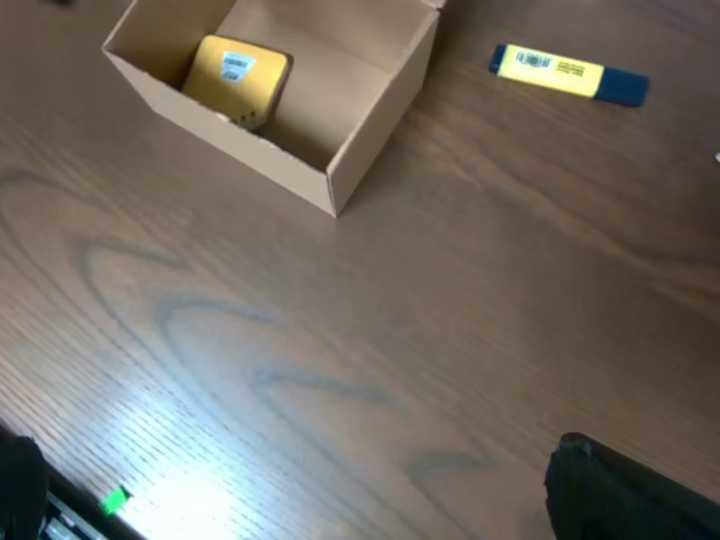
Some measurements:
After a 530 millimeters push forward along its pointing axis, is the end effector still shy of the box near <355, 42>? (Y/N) N
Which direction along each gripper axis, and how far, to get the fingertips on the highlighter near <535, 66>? right 192 millimeters, up 60 millimeters, forward 374 millimeters
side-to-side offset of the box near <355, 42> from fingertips right 51 millimeters
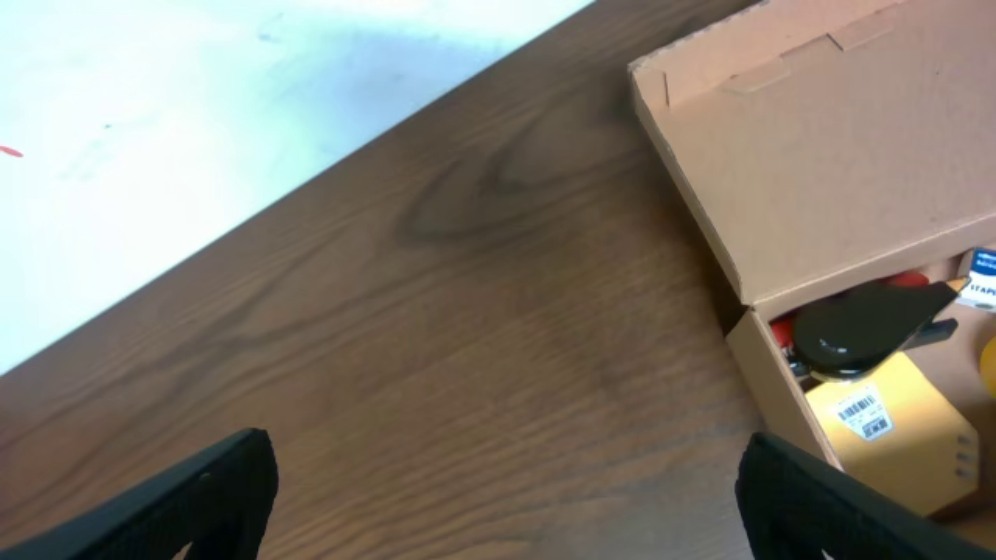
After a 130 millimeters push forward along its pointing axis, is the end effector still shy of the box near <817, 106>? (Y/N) Y
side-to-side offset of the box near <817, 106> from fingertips right 170 millimeters
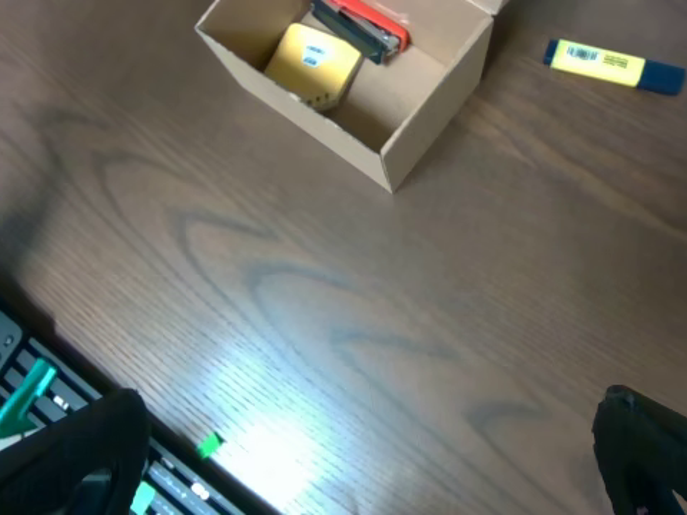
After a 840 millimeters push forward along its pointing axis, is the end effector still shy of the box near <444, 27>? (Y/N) N
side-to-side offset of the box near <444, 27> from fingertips right 63 millimeters
